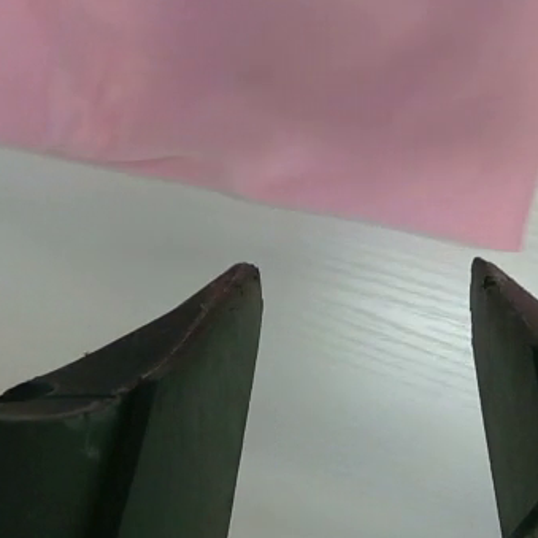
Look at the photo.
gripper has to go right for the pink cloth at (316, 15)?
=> No
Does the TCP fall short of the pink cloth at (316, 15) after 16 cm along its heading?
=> No
